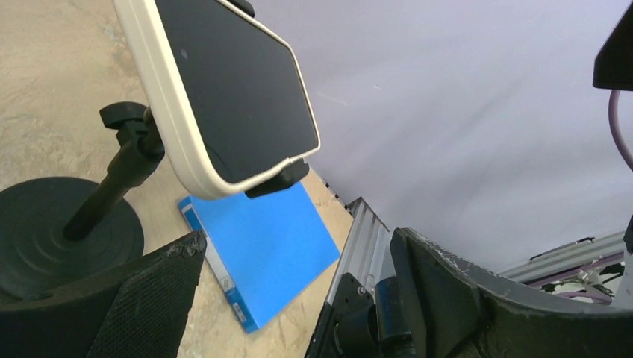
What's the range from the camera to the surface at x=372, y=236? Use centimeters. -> 62.5
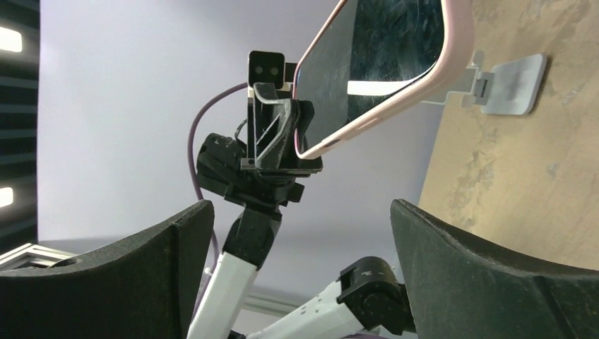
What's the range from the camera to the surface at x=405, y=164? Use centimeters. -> 66.2
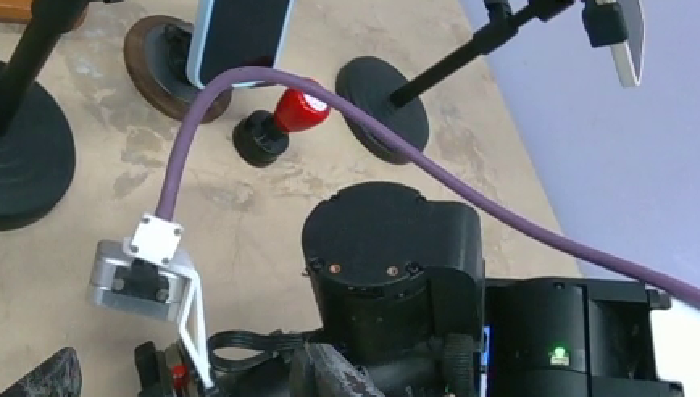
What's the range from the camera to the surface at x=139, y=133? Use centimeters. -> 47.5
